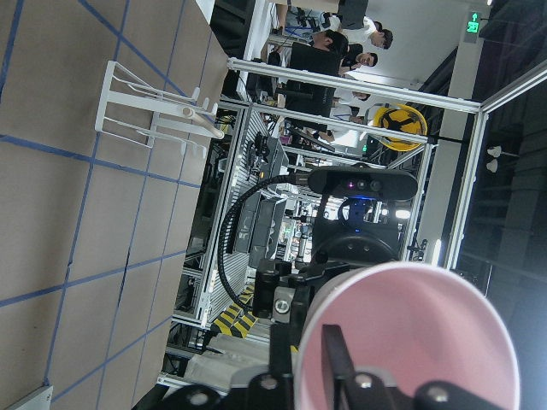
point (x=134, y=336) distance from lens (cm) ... 114.0
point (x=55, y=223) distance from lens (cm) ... 67.9
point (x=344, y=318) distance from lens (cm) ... 20.4
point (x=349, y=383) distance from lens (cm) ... 11.3
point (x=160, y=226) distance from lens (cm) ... 115.7
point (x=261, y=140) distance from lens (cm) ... 229.1
